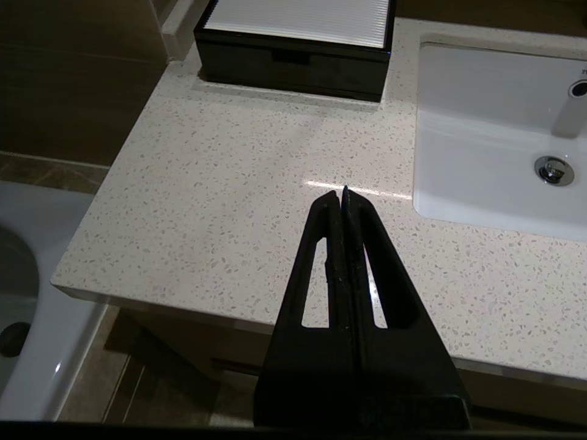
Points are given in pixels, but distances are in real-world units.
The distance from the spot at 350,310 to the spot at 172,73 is 48 centimetres.
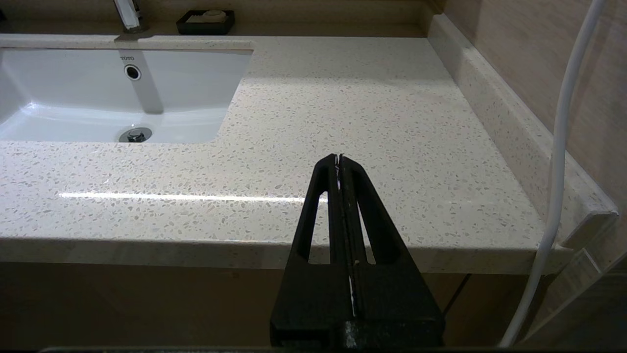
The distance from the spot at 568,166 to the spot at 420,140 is 12 centimetres.
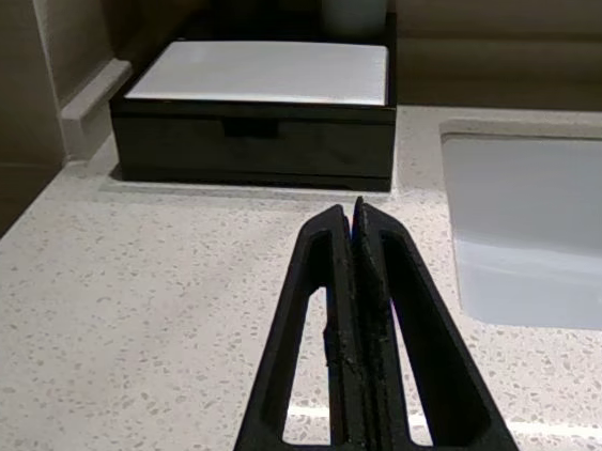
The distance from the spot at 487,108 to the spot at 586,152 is 10 centimetres.
